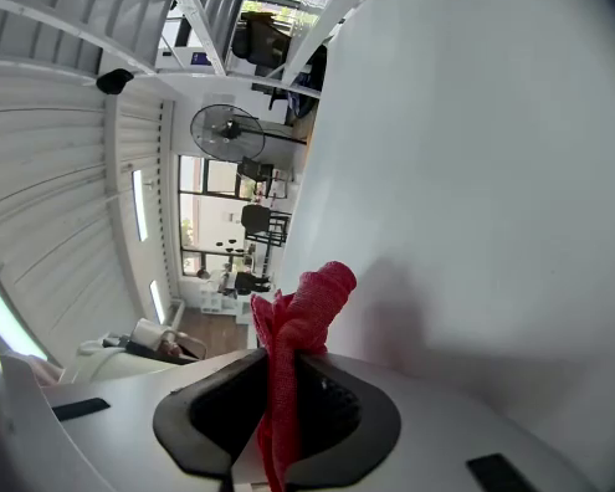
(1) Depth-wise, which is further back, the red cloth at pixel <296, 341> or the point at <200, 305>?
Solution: the point at <200, 305>
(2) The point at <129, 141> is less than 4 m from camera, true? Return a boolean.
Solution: true
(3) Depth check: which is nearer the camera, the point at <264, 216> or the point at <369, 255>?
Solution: the point at <369, 255>
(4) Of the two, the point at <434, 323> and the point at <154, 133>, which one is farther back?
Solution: the point at <154, 133>
